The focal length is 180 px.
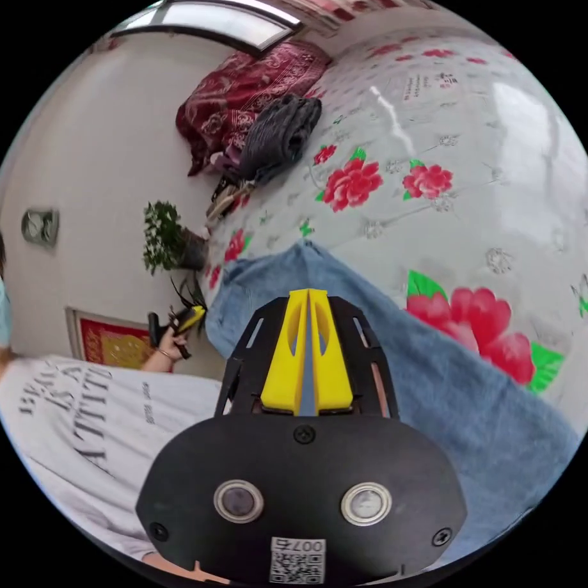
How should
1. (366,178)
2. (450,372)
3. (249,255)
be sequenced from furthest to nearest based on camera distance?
(249,255) → (366,178) → (450,372)

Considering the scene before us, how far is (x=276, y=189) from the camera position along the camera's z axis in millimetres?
586

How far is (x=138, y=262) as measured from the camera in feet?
3.471

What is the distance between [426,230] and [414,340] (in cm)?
15.7

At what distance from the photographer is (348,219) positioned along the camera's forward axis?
32.3 cm

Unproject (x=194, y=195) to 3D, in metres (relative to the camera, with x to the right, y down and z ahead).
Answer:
(-0.796, -0.782, 1.184)

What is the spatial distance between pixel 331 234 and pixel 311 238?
54 millimetres

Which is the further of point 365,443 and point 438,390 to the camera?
point 438,390

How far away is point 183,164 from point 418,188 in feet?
5.158

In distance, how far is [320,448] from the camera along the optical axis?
1.55 inches

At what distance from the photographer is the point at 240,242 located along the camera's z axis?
2.318 feet

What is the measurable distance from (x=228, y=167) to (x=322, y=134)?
783 mm

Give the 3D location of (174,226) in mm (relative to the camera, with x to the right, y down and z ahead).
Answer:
(-671, -379, 841)

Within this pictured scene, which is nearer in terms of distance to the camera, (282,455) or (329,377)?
(282,455)

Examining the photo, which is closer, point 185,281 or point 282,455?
point 282,455

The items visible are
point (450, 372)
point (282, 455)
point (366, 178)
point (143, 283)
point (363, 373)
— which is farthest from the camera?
point (143, 283)

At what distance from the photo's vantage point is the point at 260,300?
437 mm

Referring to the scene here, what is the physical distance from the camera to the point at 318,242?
0.369m

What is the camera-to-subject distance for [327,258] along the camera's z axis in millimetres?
305

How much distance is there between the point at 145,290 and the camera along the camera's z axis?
115.3 centimetres

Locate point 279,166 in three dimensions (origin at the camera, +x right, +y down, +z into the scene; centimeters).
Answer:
(-5.6, -46.8, 56.8)

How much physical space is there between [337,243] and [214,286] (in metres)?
0.702

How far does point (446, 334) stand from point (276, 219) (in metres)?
0.518
